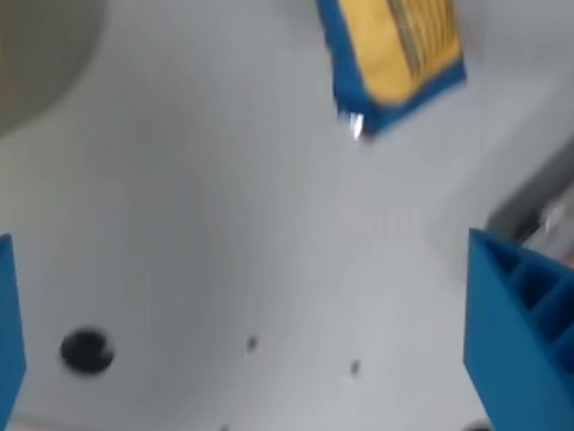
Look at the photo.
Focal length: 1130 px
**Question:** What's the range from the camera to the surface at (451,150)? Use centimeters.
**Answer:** 35.3 centimeters.

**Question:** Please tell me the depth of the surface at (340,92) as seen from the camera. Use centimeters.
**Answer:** 32.1 centimeters.

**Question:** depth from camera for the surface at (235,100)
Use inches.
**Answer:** 13.5 inches.

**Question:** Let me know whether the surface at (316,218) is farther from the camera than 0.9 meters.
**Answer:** Nope.

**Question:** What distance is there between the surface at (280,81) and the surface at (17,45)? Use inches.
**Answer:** 3.1 inches.

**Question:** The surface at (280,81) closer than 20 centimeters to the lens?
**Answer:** Nope.

